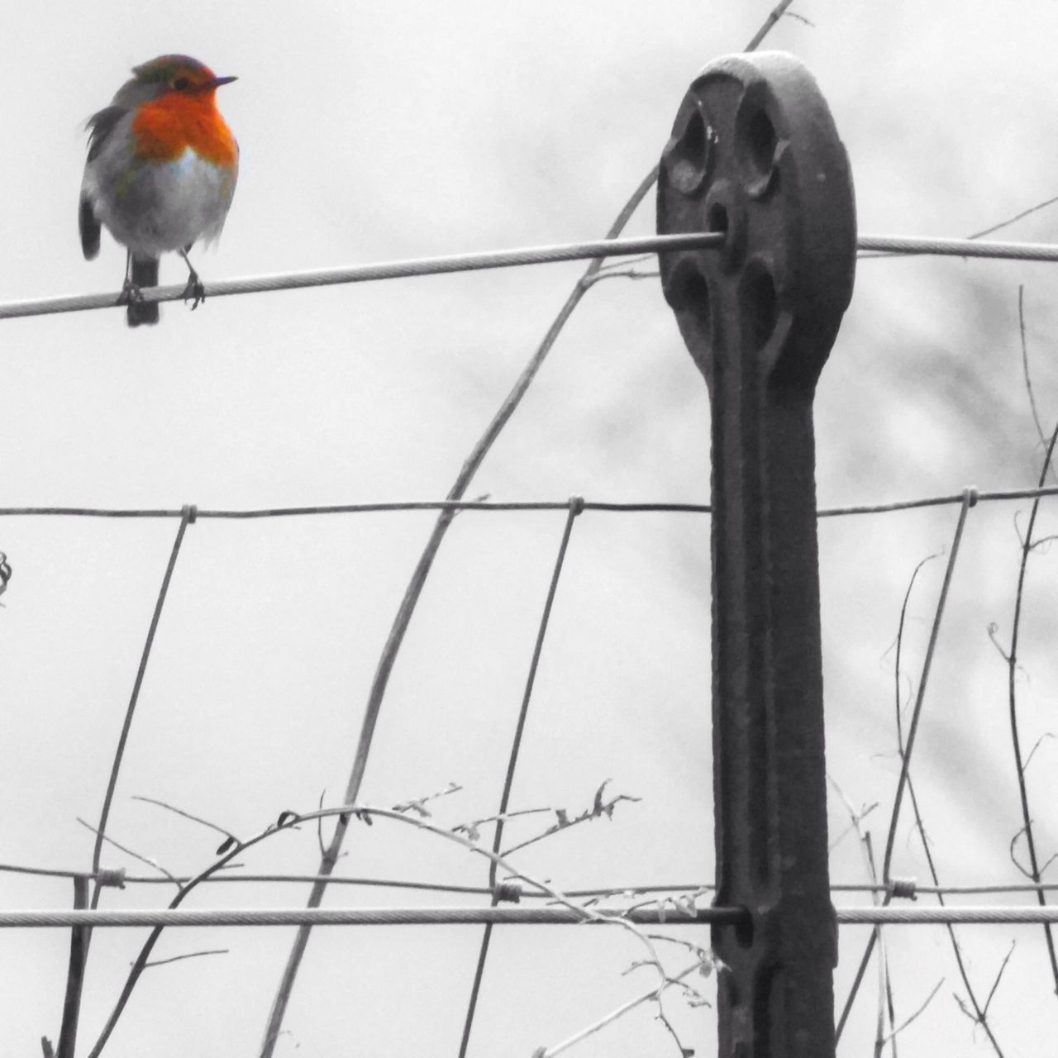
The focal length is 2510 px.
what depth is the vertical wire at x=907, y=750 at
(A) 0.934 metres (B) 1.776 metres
A
